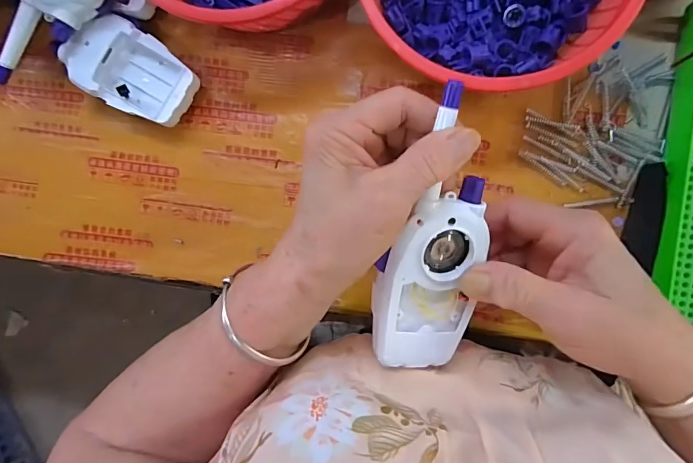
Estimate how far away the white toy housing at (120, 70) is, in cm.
35.0
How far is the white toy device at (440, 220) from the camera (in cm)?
24.6
